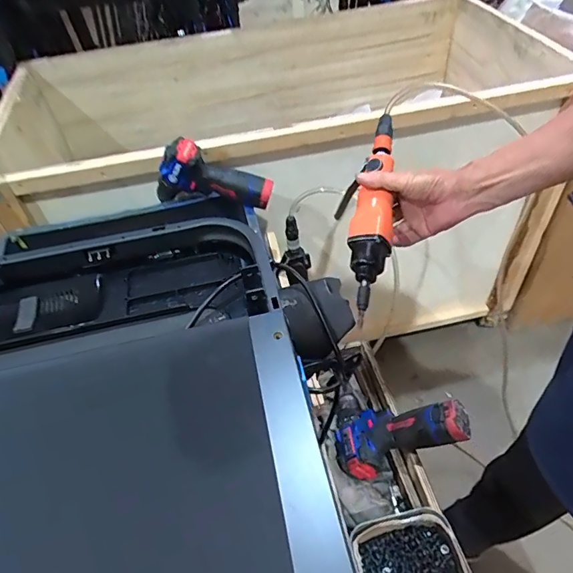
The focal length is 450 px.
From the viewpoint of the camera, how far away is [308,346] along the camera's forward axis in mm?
531

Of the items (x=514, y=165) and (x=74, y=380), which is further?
(x=514, y=165)

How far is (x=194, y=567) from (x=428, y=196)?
0.500 m

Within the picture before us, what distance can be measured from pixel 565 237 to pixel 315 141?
778mm

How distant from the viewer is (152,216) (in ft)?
2.821

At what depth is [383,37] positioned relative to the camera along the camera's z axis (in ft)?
4.626

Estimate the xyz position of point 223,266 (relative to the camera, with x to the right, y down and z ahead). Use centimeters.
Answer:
(-8.0, -2.5, 57.5)

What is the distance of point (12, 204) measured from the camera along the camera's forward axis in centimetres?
84.3

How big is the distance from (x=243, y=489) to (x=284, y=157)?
62.3 centimetres

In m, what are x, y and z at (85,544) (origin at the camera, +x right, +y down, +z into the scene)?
(-0.208, 0.266, 0.468)

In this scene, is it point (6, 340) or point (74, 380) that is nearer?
point (74, 380)

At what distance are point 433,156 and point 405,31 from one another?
25.38 inches

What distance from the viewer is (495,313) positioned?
144.1 centimetres

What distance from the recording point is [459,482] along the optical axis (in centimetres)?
112.1

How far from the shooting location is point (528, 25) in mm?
1169

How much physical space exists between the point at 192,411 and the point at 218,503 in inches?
4.32

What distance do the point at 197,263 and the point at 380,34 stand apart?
1196 mm

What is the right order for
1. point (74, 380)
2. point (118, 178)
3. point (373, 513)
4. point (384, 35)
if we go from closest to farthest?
point (74, 380) < point (373, 513) < point (118, 178) < point (384, 35)

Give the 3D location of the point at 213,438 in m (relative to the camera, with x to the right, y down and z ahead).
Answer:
(-0.082, 0.170, 0.506)

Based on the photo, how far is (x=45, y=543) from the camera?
456 millimetres

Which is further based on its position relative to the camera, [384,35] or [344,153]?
[384,35]

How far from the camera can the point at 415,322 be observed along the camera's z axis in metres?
1.413

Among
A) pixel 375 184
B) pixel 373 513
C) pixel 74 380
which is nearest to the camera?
pixel 74 380
